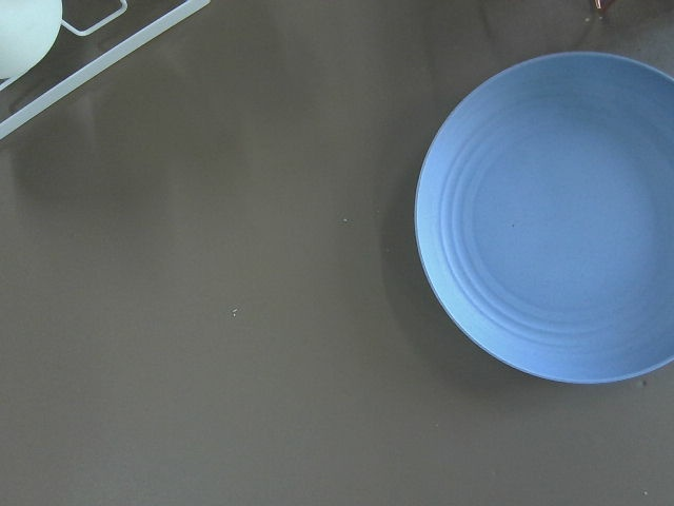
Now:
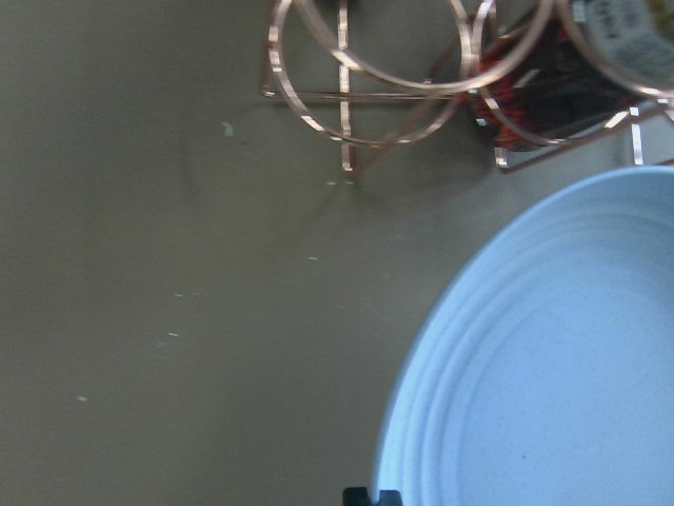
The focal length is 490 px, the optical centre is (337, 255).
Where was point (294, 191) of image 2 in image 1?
[560, 28]
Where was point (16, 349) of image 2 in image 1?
[394, 148]
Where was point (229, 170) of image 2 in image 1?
[513, 19]
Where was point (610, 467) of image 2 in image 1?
out of view
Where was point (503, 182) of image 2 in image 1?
out of view
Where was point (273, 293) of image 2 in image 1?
[553, 100]
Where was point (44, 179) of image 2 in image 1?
[398, 40]
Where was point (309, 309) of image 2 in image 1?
[580, 109]
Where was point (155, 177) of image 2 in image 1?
[466, 30]
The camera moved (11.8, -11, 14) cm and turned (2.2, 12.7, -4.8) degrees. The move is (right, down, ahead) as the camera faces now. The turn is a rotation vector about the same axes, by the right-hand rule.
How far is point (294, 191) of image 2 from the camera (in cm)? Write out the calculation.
Match in image 1: (560, 28)
Lens distortion: small
With the camera's turn undone = (560, 28) rotated by (-2.2, -12.7, 4.8) degrees = (452, 79)
Shift in x = 452 - 294 = 158 px
Pixels from centre = 452 - 337 = 115 px
Depth = (focal length × move right - pixels from centre × move ahead) / shift = (490 × 11.8 - 115 × 14) / 158 = (5782 - 1610) / 158 = 4172 / 158 = 26.4 cm
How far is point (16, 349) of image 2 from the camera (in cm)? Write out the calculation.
Match in image 1: (394, 148)
Lens distortion: small
With the camera's turn undone = (394, 148) rotated by (-2.2, -12.7, 4.8) degrees = (293, 168)
Shift in x = 293 - 16 = 277 px
Pixels from centre = 293 - 337 = -44 px
Depth = (focal length × move right - pixels from centre × move ahead) / shift = (490 × 11.8 - (-44) × 14) / 277 = (5782 - (-616)) / 277 = 6398 / 277 = 23.1 cm
